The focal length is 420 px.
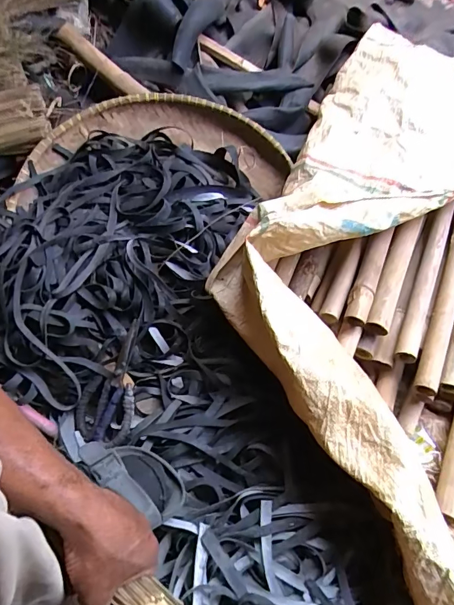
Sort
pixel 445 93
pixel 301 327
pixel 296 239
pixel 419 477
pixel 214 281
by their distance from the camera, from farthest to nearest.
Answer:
pixel 445 93, pixel 214 281, pixel 296 239, pixel 301 327, pixel 419 477

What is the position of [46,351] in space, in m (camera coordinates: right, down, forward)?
(-0.278, 0.076, 0.655)

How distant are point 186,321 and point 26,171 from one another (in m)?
0.416

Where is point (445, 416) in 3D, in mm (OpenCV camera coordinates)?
(361, 188, 690)

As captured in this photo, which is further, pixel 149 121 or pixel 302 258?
pixel 149 121

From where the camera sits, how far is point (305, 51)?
41.06 inches

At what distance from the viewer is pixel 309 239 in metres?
0.593

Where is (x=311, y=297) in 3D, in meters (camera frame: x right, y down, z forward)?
(0.144, -0.008, 0.713)

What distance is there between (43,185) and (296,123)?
55.0 cm

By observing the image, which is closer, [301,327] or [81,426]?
[301,327]

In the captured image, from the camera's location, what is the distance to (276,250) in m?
0.601

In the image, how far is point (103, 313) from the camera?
692 mm

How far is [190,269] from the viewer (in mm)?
709

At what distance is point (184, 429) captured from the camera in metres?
0.583

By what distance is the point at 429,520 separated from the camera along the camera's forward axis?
0.424m

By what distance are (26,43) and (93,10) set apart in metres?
0.249

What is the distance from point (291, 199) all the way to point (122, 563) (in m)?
0.521

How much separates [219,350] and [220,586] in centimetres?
30.8

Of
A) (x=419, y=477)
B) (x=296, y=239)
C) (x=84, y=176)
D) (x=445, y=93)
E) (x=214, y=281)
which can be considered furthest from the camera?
(x=445, y=93)

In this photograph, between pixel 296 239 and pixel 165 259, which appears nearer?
pixel 296 239

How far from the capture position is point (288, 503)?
0.530 m

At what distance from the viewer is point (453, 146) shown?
0.834 metres
